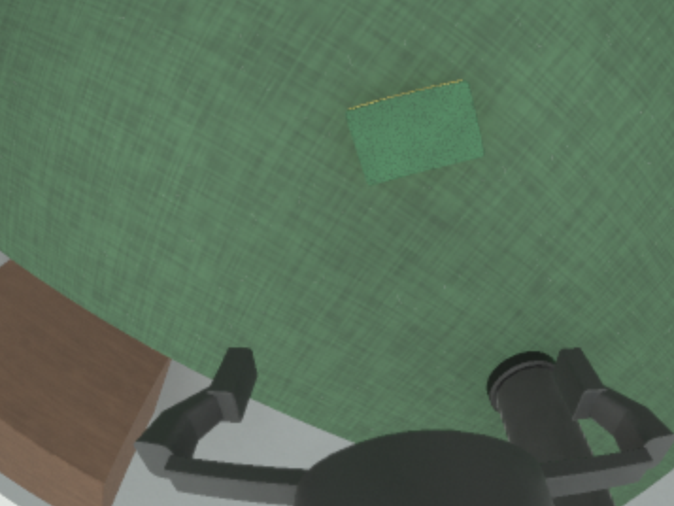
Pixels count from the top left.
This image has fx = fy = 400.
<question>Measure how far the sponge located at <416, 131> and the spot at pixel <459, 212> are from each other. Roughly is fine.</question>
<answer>9cm</answer>
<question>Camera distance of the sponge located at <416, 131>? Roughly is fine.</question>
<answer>28cm</answer>
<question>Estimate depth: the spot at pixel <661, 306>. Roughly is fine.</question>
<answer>35cm</answer>
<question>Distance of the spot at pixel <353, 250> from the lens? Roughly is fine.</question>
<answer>35cm</answer>
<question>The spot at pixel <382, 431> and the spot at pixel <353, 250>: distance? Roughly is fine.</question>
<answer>25cm</answer>
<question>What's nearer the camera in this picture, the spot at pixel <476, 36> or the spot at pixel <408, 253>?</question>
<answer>the spot at pixel <476, 36></answer>
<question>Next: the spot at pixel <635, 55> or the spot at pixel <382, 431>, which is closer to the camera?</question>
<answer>the spot at pixel <635, 55></answer>
